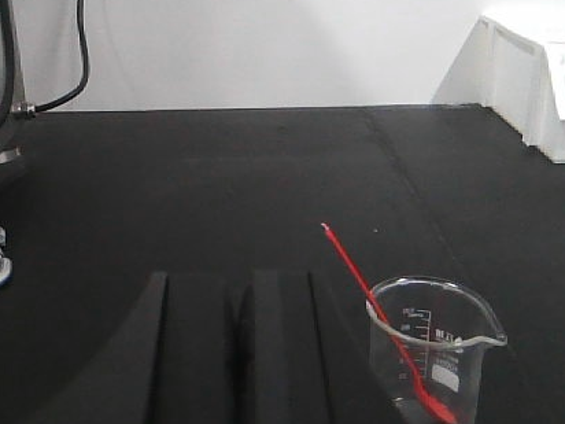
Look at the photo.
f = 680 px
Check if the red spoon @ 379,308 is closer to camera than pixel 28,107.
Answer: yes
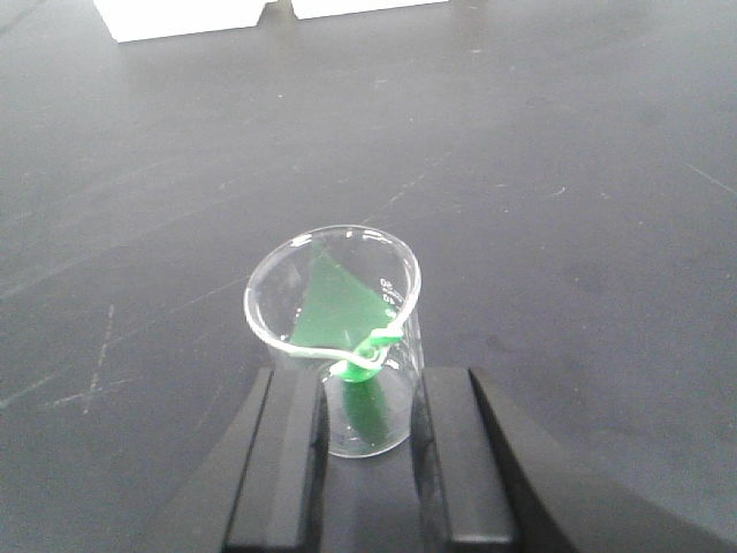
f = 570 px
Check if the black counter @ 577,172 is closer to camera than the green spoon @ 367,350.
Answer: no
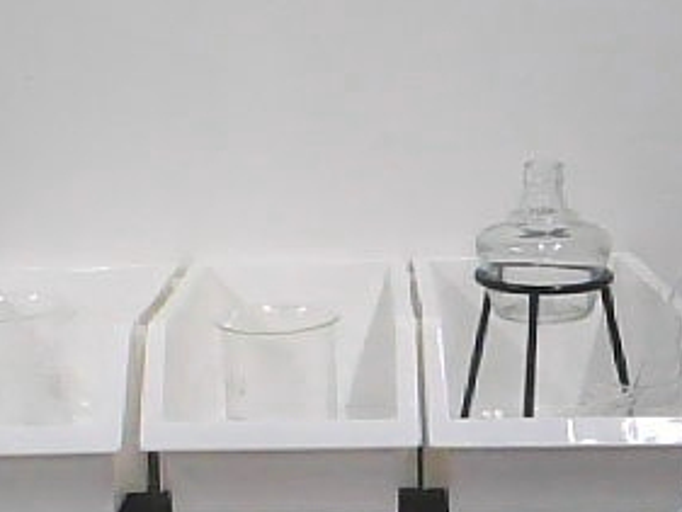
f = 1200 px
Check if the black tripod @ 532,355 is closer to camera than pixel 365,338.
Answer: yes
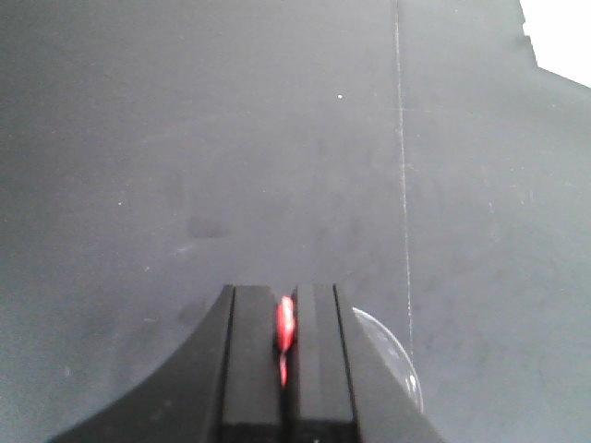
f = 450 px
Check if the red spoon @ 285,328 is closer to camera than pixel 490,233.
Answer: yes
